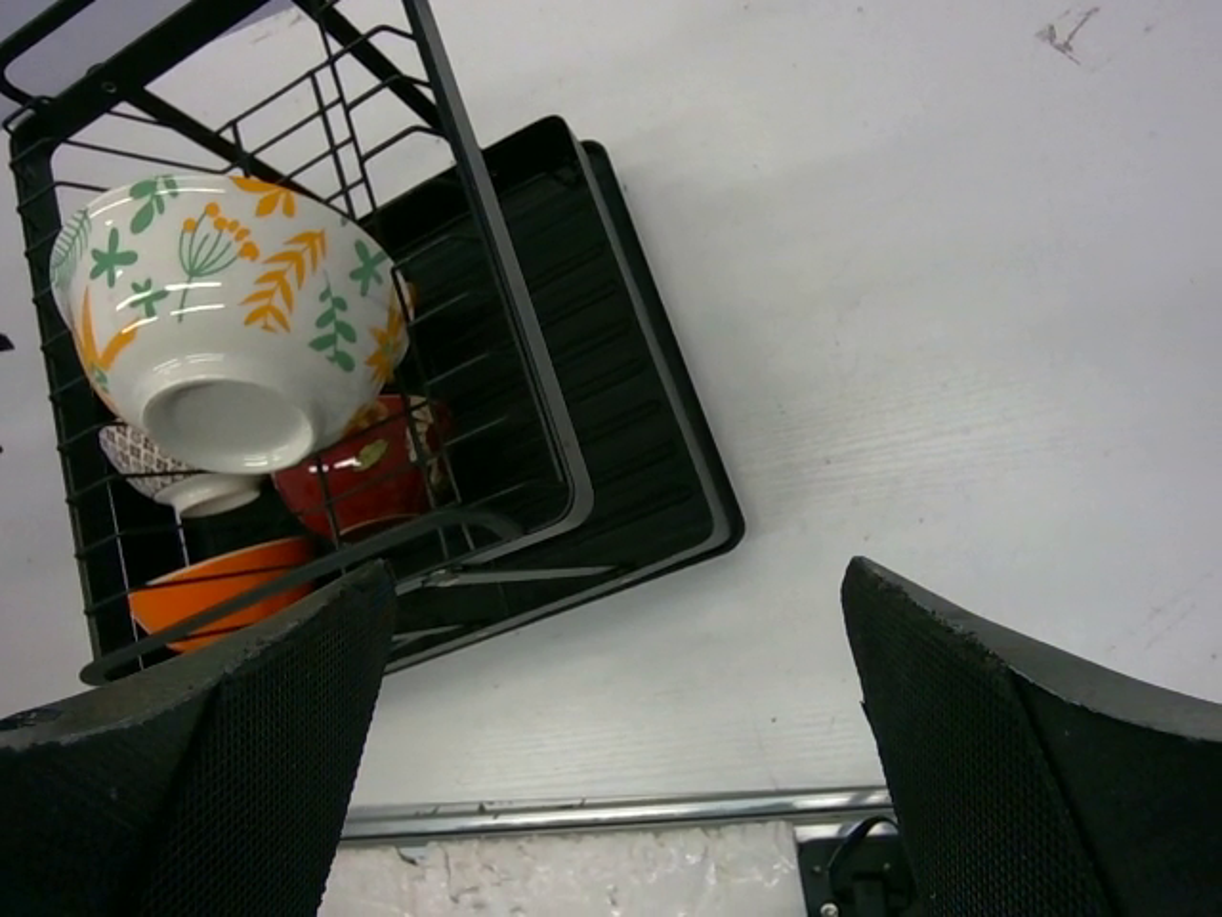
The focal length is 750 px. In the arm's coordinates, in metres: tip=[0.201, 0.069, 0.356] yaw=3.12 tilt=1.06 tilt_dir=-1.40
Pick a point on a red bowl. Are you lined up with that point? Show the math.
Red bowl: pixel (367, 482)
Going straight down, the gripper lands at: (809, 575)
Gap right in the image ≈ -0.232 m
Gap up in the image ≈ 0.054 m
Image right, in the arm's axes = (cos(yaw), sin(yaw)) = (cos(3.12), sin(3.12)) = (-1.000, 0.022)
Image up, in the arm's axes = (-sin(yaw), cos(yaw)) = (-0.022, -1.000)
Move = gap right * image right + gap up * image up = -0.232 * (-1.000, 0.022) + 0.054 * (-0.022, -1.000) = (0.231, -0.059) m
New position = tip + move = (0.201, 0.069) + (0.231, -0.059) = (0.432, 0.010) m
Distance to move = sqrt(0.231^2 + (-0.059)^2) = 0.238 m
Lined up (within 0.02 m)? 0.238 >= 0.02, so no
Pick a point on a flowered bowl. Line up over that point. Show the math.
Flowered bowl: pixel (235, 314)
Going straight down, the gripper lands at: (809, 575)
Gap right in the image ≈ -0.142 m
Gap up in the image ≈ 0.081 m
Image right, in the arm's axes = (cos(yaw), sin(yaw)) = (cos(3.12), sin(3.12)) = (-1.000, 0.022)
Image up, in the arm's axes = (-sin(yaw), cos(yaw)) = (-0.022, -1.000)
Move = gap right * image right + gap up * image up = -0.142 * (-1.000, 0.022) + 0.081 * (-0.022, -1.000) = (0.140, -0.084) m
New position = tip + move = (0.201, 0.069) + (0.140, -0.084) = (0.341, -0.015) m
Distance to move = sqrt(0.140^2 + (-0.084)^2) = 0.163 m
Lined up to begin with (within 0.02 m)? 0.163 >= 0.02, so no
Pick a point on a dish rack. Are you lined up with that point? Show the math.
Dish rack: pixel (583, 497)
Going straight down, the gripper lands at: (809, 575)
Gap right in the image ≈ -0.041 m
Gap up in the image ≈ 0.023 m
Image right, in the arm's axes = (cos(yaw), sin(yaw)) = (cos(3.12), sin(3.12)) = (-1.000, 0.022)
Image up, in the arm's axes = (-sin(yaw), cos(yaw)) = (-0.022, -1.000)
Move = gap right * image right + gap up * image up = -0.041 * (-1.000, 0.022) + 0.023 * (-0.022, -1.000) = (0.040, -0.024) m
New position = tip + move = (0.201, 0.069) + (0.040, -0.024) = (0.241, 0.045) m
Distance to move = sqrt(0.040^2 + (-0.024)^2) = 0.047 m
Lined up (within 0.02 m)? 0.047 >= 0.02, so no
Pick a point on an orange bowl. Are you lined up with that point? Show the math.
Orange bowl: pixel (214, 581)
Going straight down, the gripper lands at: (809, 575)
Gap right in the image ≈ -0.340 m
Gap up in the image ≈ -0.002 m
Image right, in the arm's axes = (cos(yaw), sin(yaw)) = (cos(3.12), sin(3.12)) = (-1.000, 0.022)
Image up, in the arm's axes = (-sin(yaw), cos(yaw)) = (-0.022, -1.000)
Move = gap right * image right + gap up * image up = -0.340 * (-1.000, 0.022) + (-0.002) * (-0.022, -1.000) = (0.340, -0.005) m
New position = tip + move = (0.201, 0.069) + (0.340, -0.005) = (0.541, 0.064) m
Distance to move = sqrt(0.340^2 + (-0.005)^2) = 0.340 m
Lined up (within 0.02 m)? 0.340 >= 0.02, so no
